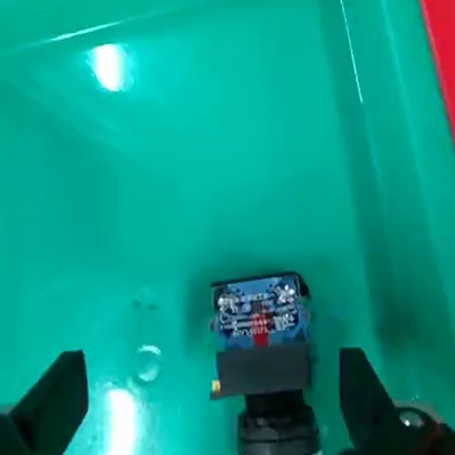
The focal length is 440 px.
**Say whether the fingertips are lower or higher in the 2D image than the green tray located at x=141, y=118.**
Lower.

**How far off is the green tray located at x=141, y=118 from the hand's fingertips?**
11.8 cm.

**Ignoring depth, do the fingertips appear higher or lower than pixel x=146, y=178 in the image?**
Lower.

